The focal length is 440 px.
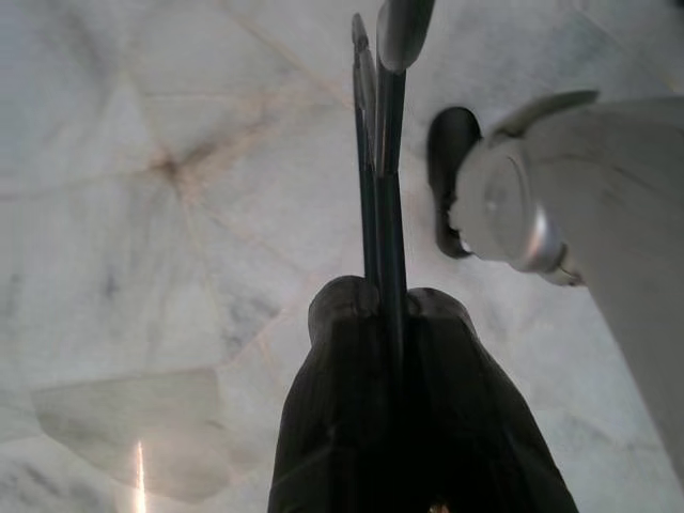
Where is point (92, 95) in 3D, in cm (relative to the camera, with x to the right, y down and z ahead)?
(-36.8, -23.2, 62.2)

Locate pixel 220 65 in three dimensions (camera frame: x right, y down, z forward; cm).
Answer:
(-17.2, -25.8, 58.6)

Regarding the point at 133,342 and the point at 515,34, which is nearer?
the point at 515,34

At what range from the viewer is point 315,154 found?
0.595 metres

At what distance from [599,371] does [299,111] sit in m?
0.562

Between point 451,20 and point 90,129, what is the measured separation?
527mm

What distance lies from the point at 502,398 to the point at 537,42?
1.952ft

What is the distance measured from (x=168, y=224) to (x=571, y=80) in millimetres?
583

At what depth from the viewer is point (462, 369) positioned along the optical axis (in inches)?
2.70

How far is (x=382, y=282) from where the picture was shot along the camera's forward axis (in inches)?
3.27

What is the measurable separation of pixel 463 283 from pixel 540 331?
5.15 inches

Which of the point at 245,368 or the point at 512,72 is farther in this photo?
the point at 245,368

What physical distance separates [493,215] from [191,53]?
500 millimetres

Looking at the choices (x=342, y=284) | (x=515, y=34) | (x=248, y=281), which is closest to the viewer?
(x=342, y=284)

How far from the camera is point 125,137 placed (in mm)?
629

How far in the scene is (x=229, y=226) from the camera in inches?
25.05

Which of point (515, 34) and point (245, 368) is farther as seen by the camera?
point (245, 368)

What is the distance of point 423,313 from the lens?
0.079 m

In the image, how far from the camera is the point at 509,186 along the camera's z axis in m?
0.251

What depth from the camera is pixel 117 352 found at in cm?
69.1

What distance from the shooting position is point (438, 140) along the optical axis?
563 millimetres

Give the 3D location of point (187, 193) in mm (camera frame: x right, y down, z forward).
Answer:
(-233, -91, 633)

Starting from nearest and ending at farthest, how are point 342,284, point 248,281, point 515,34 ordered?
1. point 342,284
2. point 515,34
3. point 248,281
